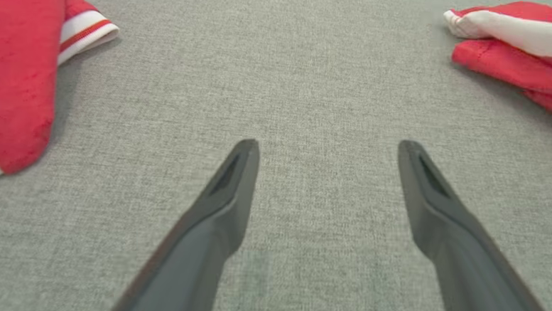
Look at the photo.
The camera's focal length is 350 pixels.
### At what distance from the camera does pixel [111, 292] appear?
0.134 meters.

### what is distance of pixel [101, 286] to the camera
0.135 meters.

### Let me know the depth of pixel [186, 196].
0.156 meters.

### More than 0.46 meters between the camera and pixel [160, 23]? Yes or no?
No.

